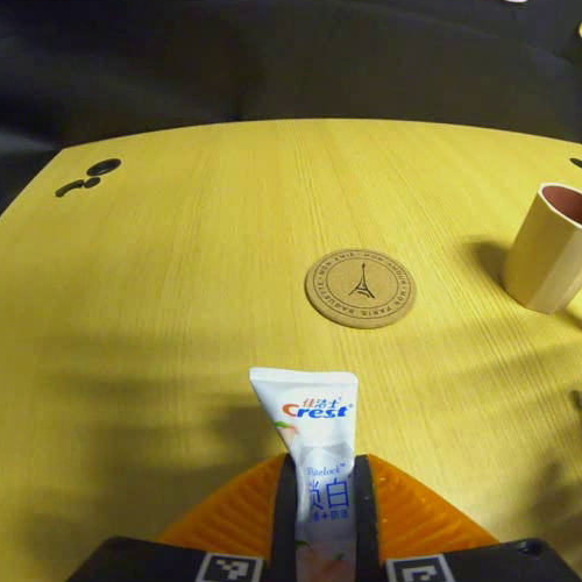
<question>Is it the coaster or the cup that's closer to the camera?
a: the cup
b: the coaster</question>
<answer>a</answer>
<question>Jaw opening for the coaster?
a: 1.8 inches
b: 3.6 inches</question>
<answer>b</answer>
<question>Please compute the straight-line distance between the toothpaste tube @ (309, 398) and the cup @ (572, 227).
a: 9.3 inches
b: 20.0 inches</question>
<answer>a</answer>
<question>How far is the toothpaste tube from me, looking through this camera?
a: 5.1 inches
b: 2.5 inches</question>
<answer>a</answer>
